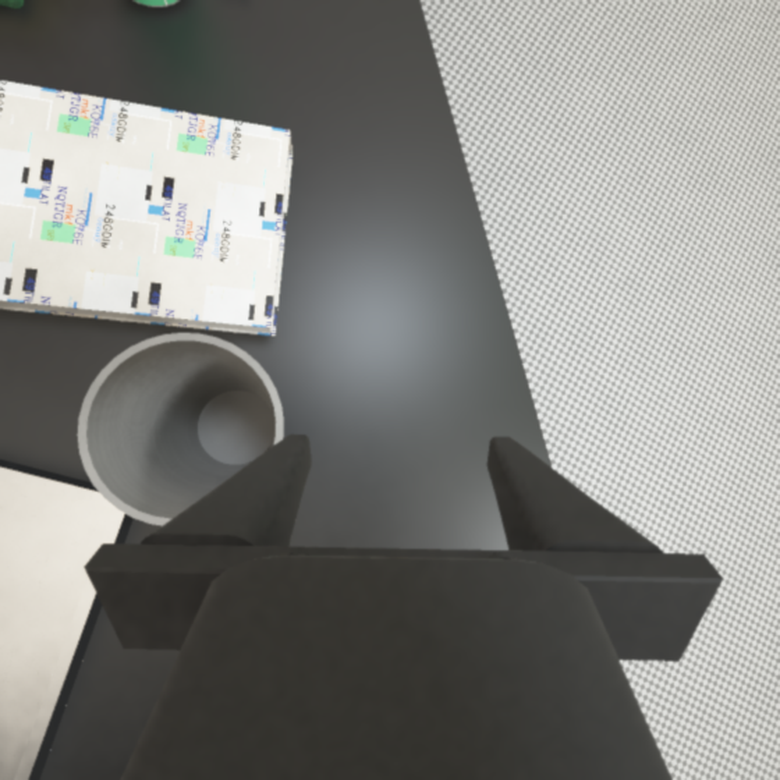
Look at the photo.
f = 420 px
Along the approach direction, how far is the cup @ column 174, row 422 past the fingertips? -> 9.6 cm
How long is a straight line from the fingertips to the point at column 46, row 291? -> 24.0 cm
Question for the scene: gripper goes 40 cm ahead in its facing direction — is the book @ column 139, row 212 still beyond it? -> no
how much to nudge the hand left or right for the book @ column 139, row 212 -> left 15.5 cm
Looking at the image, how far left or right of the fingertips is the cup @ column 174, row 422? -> left 12.4 cm
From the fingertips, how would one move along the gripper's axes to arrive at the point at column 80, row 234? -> left 18.6 cm, up 3.9 cm, forward 15.4 cm
